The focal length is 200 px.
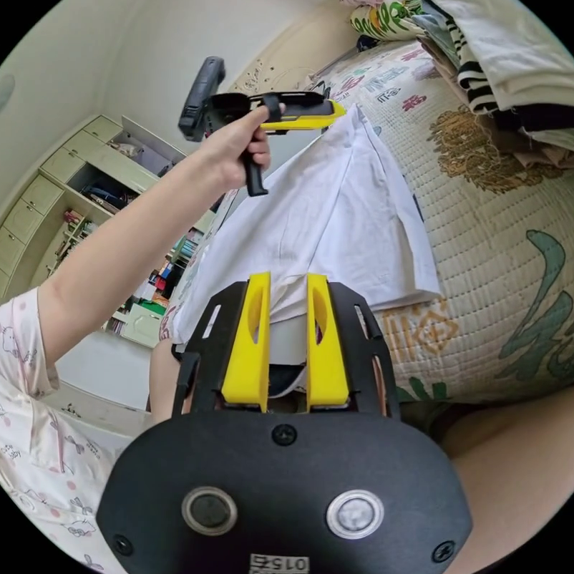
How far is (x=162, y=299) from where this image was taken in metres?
2.87

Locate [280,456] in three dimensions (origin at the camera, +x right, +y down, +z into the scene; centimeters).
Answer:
(-0.2, 4.3, 4.2)

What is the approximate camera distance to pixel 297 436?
4.6 cm

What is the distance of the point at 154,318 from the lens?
2518 millimetres

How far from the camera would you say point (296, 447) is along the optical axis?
0.04 m

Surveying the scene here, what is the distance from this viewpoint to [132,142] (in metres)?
2.43

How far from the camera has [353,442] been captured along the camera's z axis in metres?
0.04

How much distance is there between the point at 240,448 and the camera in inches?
1.71

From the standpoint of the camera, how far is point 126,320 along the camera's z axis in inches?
88.16

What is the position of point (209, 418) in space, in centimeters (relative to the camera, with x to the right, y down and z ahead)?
(-2.3, 3.8, 5.0)

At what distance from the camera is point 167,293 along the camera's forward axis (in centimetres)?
299.4

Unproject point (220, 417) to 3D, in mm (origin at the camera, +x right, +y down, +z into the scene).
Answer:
(-19, 38, 50)
